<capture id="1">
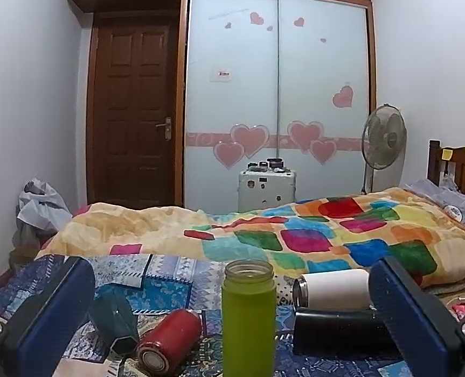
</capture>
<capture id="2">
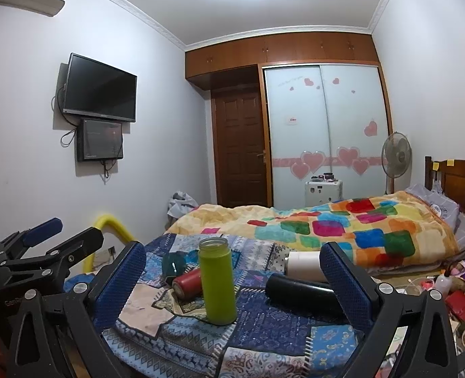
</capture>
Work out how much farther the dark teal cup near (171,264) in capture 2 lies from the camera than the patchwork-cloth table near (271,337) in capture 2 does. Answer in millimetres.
Roughly 233 millimetres.
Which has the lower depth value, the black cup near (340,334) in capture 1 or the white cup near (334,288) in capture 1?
Looks like the black cup.
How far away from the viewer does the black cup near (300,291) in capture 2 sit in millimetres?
About 381 millimetres.
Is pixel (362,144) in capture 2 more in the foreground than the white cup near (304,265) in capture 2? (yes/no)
no
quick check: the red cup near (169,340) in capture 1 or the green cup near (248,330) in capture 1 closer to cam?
The closer one is the green cup.
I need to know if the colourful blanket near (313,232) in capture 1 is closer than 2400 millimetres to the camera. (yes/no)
yes
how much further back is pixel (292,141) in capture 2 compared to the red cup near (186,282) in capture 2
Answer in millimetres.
1831 millimetres more distance.
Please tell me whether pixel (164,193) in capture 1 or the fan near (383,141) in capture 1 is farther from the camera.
Pixel (164,193) in capture 1 is further.
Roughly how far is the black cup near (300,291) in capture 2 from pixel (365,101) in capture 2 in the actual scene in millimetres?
Looks like 2409 millimetres.
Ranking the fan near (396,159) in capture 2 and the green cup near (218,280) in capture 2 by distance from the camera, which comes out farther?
The farther one is the fan.
